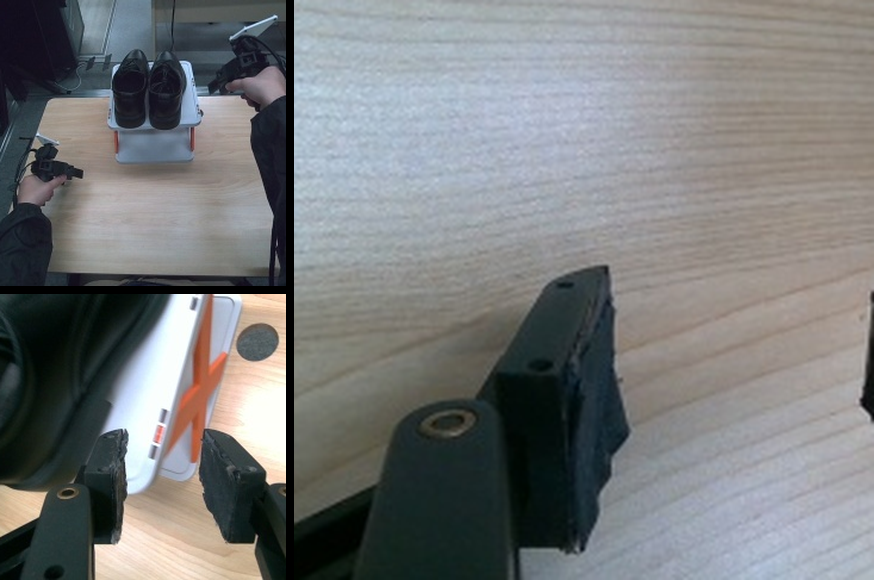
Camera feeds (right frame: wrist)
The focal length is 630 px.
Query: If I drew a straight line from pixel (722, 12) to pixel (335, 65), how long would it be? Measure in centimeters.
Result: Estimated: 7.7 centimeters.
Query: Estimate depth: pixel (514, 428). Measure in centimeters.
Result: Roughly 7.6 centimeters from the viewpoint.
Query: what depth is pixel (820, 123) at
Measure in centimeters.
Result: About 14.2 centimeters.
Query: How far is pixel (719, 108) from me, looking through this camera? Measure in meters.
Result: 0.134 meters from the camera.
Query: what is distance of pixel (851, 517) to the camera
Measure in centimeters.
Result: Roughly 14.4 centimeters from the viewpoint.
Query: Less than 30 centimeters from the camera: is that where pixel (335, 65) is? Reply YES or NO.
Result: YES.
